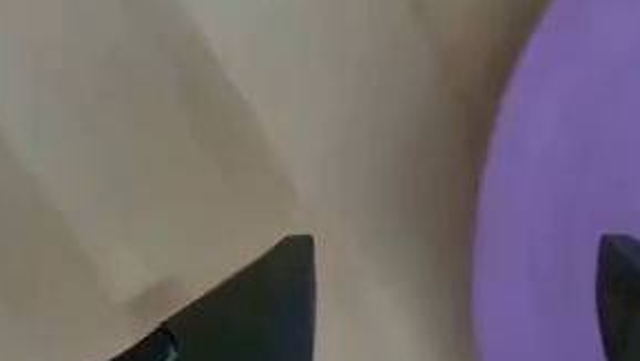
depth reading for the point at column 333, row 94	154 mm
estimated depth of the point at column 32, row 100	146 mm
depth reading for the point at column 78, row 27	146 mm
